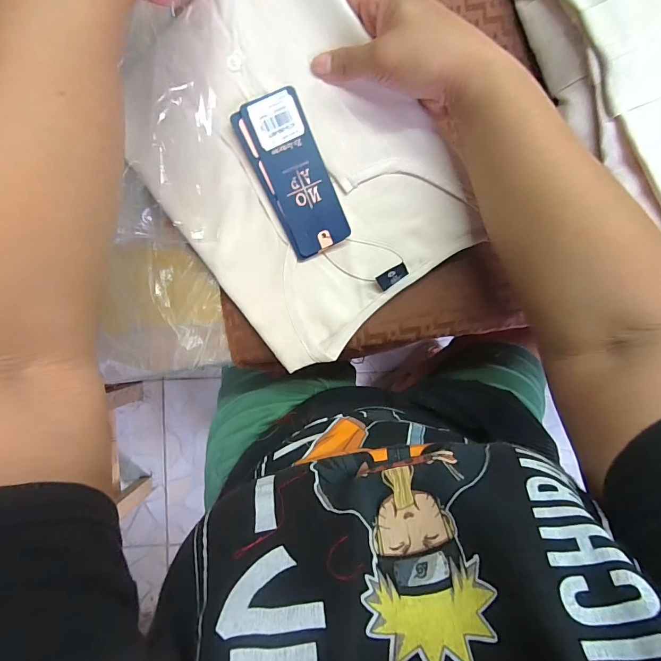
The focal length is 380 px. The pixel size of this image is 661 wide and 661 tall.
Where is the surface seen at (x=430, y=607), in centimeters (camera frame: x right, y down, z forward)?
(4.7, 13.0, 17.8)

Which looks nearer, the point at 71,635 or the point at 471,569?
the point at 71,635

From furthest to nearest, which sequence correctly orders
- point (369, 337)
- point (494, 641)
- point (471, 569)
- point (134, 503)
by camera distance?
1. point (134, 503)
2. point (369, 337)
3. point (471, 569)
4. point (494, 641)

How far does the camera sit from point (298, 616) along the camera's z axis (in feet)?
0.525

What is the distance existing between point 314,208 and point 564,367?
0.702ft

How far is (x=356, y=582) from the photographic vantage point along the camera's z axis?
0.183m

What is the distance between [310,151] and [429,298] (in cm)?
15.7

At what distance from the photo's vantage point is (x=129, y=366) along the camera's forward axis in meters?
0.329

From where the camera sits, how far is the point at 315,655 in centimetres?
15.0

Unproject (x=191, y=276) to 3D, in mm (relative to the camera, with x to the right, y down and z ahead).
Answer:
(-121, -47, 328)

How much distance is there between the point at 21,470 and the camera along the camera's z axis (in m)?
0.133

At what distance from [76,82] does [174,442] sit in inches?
37.59

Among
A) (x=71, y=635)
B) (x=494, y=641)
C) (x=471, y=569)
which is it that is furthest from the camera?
(x=471, y=569)

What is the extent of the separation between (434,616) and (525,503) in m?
0.068

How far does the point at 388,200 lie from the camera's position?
0.315m

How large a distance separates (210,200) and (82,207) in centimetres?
14.3

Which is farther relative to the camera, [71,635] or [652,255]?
[652,255]

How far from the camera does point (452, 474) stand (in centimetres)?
21.7

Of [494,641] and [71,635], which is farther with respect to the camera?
[494,641]

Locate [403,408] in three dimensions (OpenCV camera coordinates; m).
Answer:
(0.075, 0.080, 0.386)

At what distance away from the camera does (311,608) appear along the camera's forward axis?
0.537ft

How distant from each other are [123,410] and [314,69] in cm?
93.6

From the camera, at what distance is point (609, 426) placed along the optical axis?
205 millimetres
